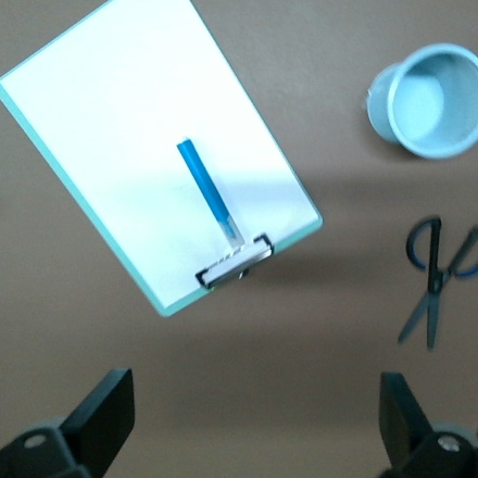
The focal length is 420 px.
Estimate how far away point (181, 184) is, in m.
0.458
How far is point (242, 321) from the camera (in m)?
0.501
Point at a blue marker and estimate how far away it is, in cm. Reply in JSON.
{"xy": [204, 184], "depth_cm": 44.5}
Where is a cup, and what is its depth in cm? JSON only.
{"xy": [429, 103], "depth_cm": 43.4}
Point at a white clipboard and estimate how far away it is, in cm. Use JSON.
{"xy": [137, 80], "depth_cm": 43.2}
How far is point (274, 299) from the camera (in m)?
0.495
